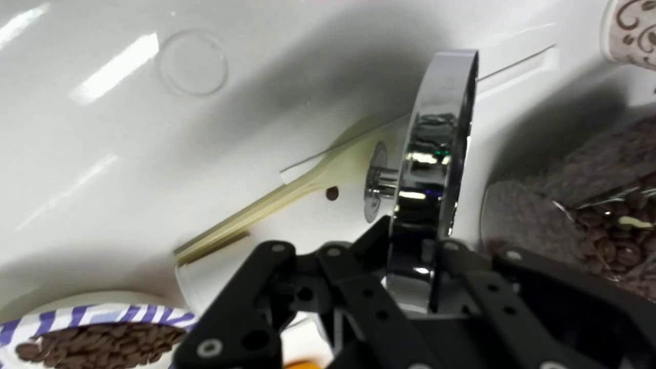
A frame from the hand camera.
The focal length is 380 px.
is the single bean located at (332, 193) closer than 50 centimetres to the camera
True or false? True.
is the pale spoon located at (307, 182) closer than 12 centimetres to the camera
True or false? False.
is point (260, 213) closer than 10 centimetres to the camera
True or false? False.
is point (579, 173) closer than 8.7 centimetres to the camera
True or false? False.
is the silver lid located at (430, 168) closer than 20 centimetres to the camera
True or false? True.
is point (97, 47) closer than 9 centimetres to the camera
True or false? False.
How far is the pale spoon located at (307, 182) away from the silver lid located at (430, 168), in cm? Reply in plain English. They're about 9.7 centimetres apart.
